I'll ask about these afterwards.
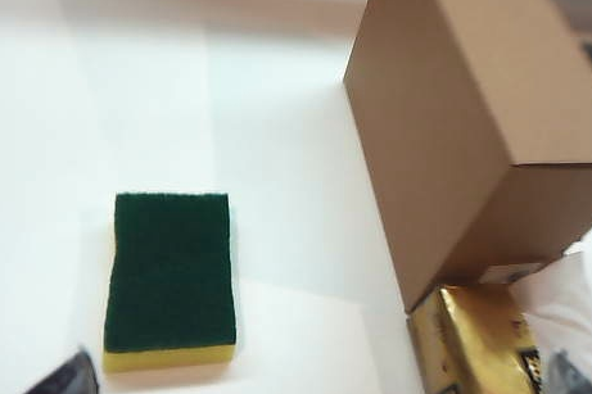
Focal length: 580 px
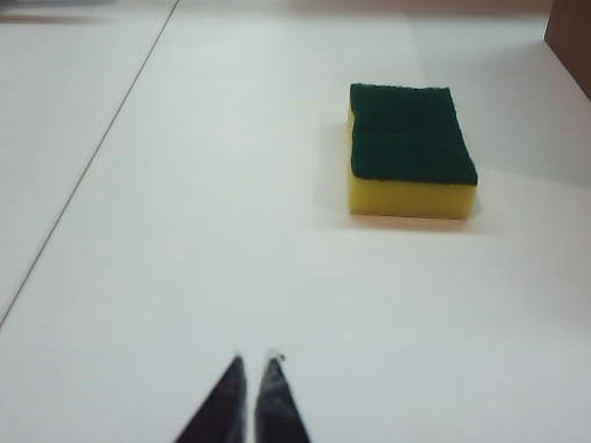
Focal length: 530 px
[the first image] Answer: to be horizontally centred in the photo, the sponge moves right.
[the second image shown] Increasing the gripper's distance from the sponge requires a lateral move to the left.
